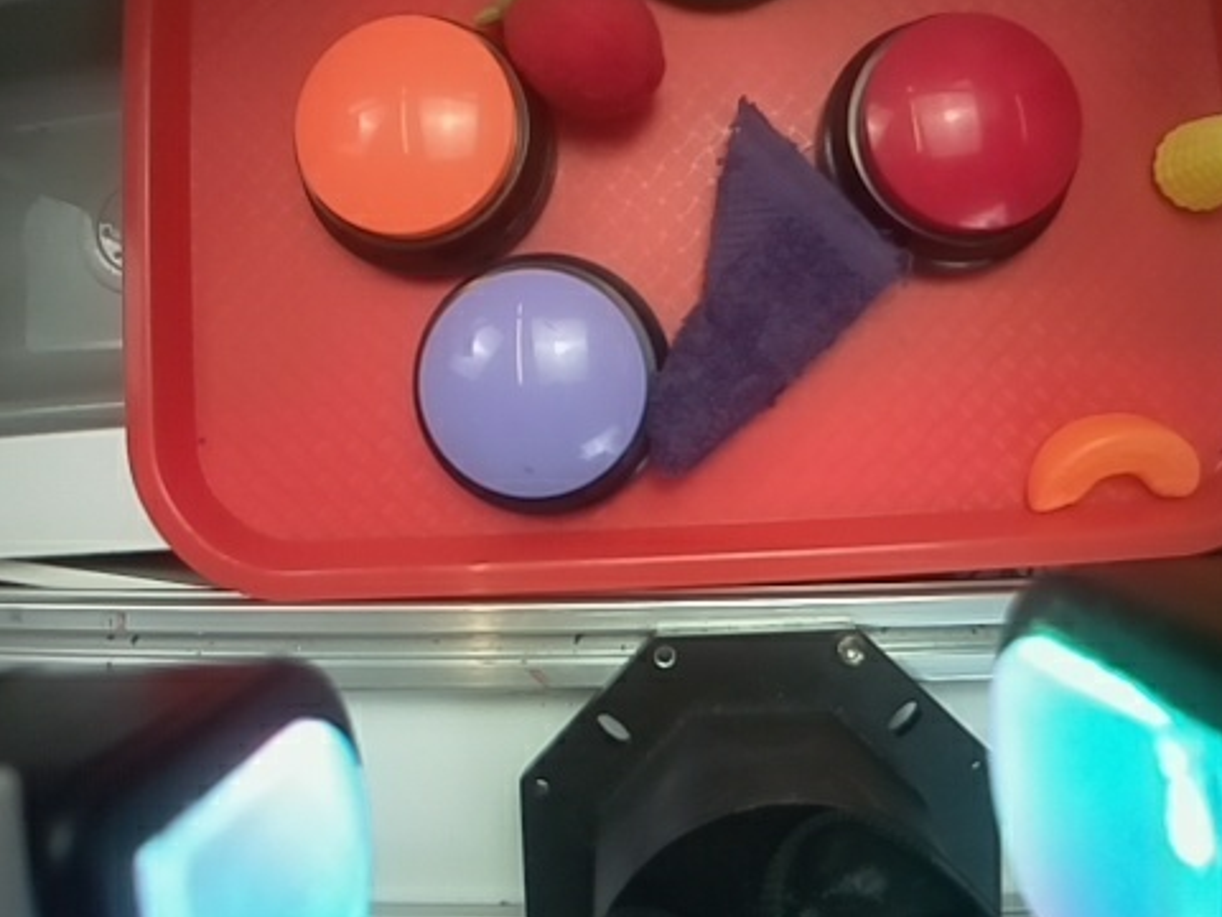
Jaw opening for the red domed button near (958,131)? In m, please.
0.073 m

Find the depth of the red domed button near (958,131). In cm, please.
26.0 cm

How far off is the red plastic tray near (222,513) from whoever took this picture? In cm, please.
28.1 cm

